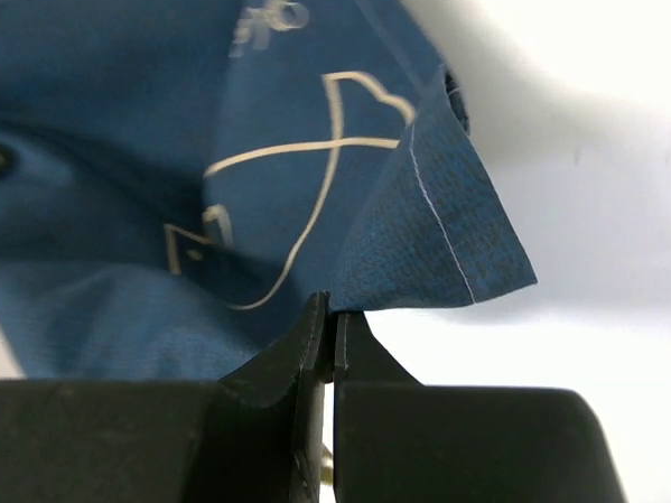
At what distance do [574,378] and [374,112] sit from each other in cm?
20.9

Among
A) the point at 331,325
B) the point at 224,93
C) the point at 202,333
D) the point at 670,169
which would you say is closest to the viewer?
the point at 331,325

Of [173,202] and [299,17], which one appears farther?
[173,202]

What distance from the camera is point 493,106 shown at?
0.963 ft

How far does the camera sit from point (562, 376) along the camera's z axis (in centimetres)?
27.8

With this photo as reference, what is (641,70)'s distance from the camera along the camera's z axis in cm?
24.4

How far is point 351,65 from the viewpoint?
0.847 ft

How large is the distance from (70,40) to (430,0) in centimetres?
24.2

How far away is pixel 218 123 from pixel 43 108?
0.358ft

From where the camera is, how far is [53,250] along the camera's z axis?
251 millimetres

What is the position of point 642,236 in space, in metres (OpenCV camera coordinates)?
(0.180, -0.009, 0.248)

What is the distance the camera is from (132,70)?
11.30 inches

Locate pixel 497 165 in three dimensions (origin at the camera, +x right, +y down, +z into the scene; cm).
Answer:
(11.0, -5.9, 29.4)

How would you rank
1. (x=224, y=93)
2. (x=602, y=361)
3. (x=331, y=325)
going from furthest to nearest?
(x=224, y=93) > (x=602, y=361) > (x=331, y=325)

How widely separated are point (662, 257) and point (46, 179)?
36.6 cm

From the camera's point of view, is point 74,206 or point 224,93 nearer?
point 74,206

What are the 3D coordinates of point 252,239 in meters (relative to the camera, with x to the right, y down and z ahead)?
(-0.052, -0.008, 0.281)

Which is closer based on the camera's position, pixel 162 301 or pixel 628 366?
pixel 162 301

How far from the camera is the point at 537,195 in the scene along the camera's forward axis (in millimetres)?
280

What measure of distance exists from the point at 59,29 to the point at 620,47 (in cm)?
33.7

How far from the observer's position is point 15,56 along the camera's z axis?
0.891 ft

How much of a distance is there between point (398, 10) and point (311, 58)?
58 millimetres

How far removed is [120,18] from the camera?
0.906 feet
